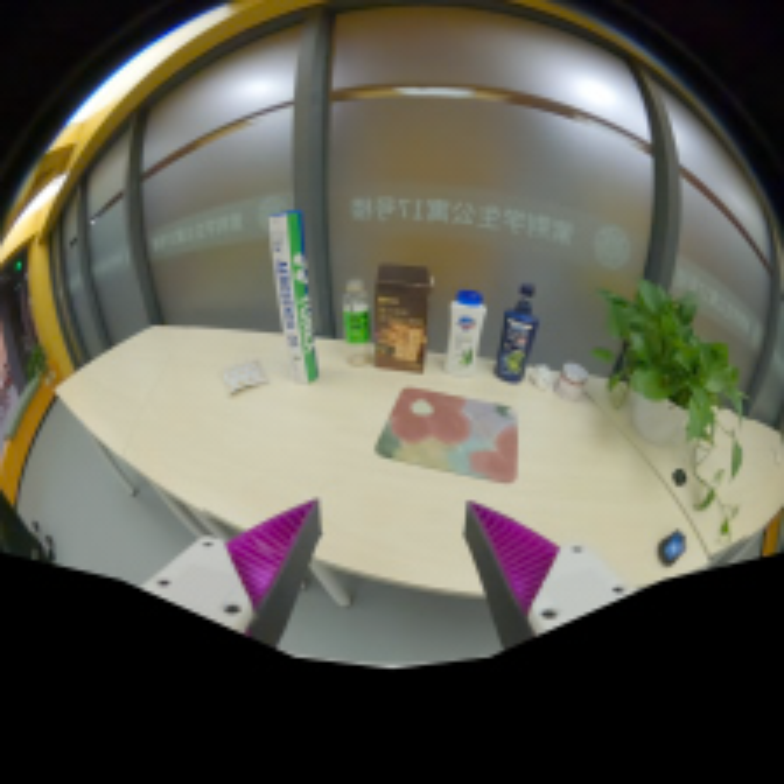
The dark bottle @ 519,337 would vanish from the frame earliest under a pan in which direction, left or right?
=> left
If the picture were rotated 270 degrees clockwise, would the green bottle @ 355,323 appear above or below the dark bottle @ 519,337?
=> below
